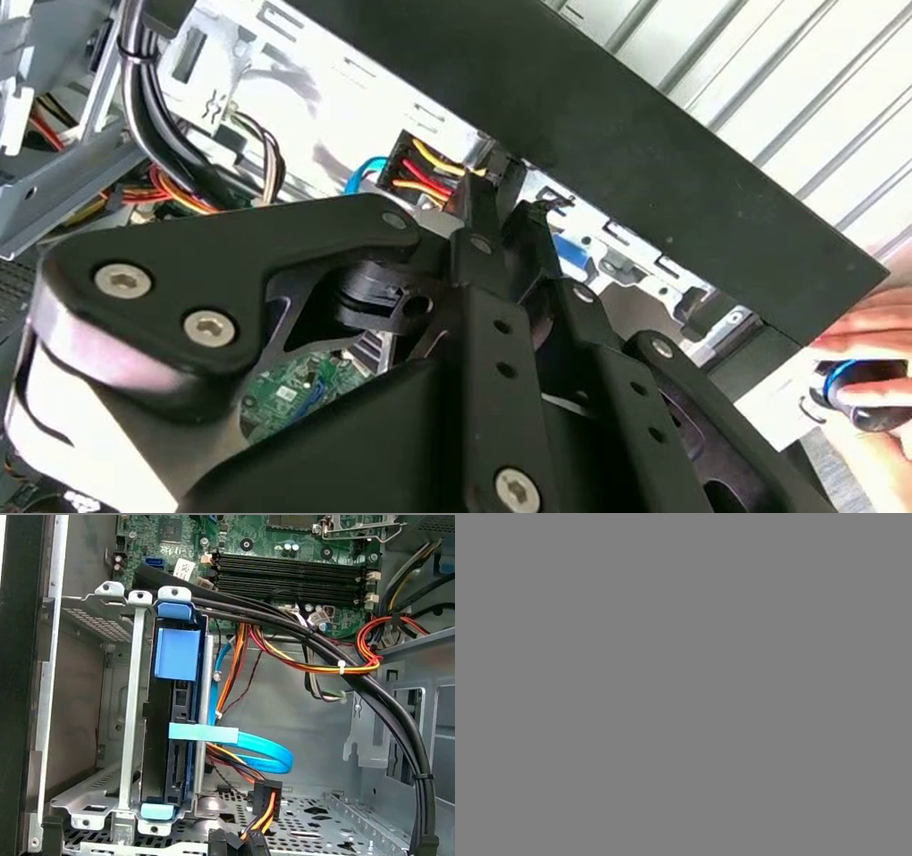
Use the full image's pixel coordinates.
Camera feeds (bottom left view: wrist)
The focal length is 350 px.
checking depth order, the surface at (29, 583) or the black power connector at (266, 801) nearer the camera?
the surface at (29, 583)
At what distance from the camera does the disk at (172, 722) appear in m?
0.189 metres
Find the depth of the surface at (3, 823). Give it in m.
0.161 metres
distance from camera to the surface at (245, 850) in m?
0.148 metres
Tell me which of the surface at (299, 521) and the surface at (161, 575) sits nearer to the lens.
the surface at (161, 575)
